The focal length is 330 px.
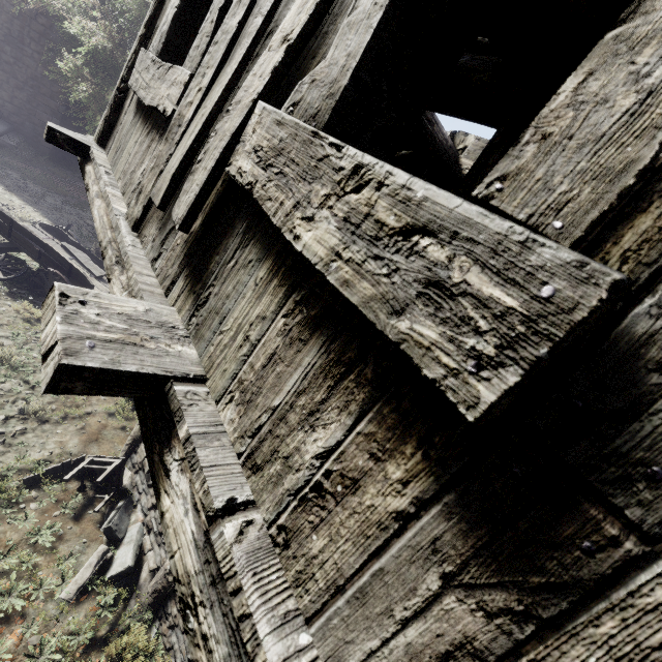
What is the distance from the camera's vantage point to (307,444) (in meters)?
0.90

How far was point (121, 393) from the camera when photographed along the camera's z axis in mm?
1124

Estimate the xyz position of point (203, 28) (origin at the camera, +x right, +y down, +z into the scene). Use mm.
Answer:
(-780, -1848, 2021)

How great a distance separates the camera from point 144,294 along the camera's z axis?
154 centimetres

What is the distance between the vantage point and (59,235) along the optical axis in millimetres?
10008

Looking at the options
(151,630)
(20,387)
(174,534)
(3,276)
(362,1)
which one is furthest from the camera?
(3,276)

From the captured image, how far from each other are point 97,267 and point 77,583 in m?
8.50

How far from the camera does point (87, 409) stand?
6.85 metres

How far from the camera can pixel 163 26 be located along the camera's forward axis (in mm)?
2533

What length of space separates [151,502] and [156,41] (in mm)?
6046

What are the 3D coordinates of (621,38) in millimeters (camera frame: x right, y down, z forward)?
(525, -529, 599)

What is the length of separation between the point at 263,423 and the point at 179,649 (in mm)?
5350

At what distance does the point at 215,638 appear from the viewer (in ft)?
2.58

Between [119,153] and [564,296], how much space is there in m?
3.44

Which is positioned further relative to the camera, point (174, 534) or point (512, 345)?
point (174, 534)

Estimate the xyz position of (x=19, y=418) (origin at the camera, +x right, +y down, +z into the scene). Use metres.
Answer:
(-5.47, 1.53, 5.80)

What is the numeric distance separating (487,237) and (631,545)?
0.53 m

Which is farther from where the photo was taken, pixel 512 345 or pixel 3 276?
pixel 3 276

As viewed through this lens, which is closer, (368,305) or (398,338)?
(398,338)

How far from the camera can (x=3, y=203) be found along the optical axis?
11609 millimetres

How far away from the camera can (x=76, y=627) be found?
4.16m

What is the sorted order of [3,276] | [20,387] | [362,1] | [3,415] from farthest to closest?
[3,276] > [20,387] > [3,415] > [362,1]

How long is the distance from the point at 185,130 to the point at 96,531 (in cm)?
608
